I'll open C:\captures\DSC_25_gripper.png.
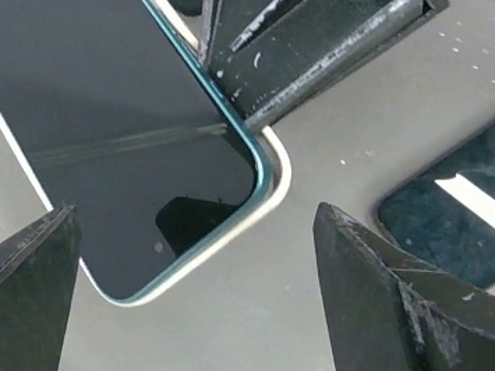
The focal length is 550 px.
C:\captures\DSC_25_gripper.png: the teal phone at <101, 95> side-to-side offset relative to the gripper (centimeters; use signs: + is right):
-3
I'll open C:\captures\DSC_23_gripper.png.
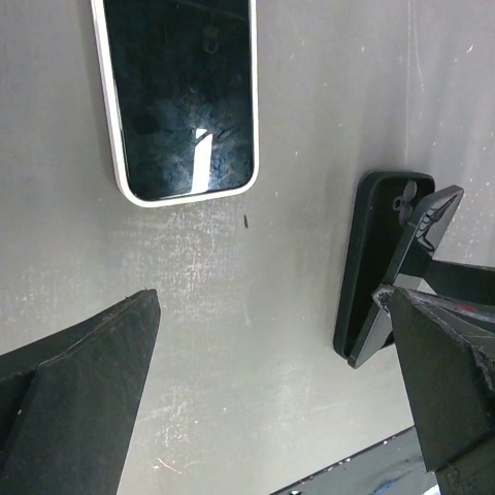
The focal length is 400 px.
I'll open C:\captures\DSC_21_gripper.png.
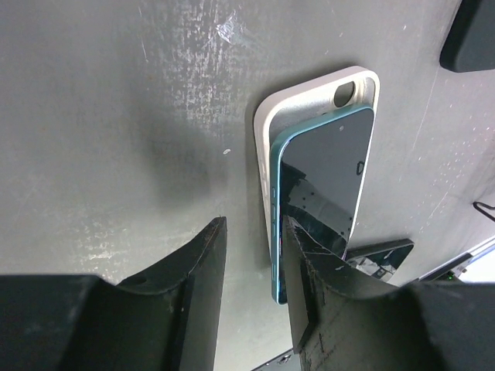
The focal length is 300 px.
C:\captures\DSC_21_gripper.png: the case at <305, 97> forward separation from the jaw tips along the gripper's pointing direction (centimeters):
5
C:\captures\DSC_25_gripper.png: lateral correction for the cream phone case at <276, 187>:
right
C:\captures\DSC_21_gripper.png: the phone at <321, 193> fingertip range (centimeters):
6
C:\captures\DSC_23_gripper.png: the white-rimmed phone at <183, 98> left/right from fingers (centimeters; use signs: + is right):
-4
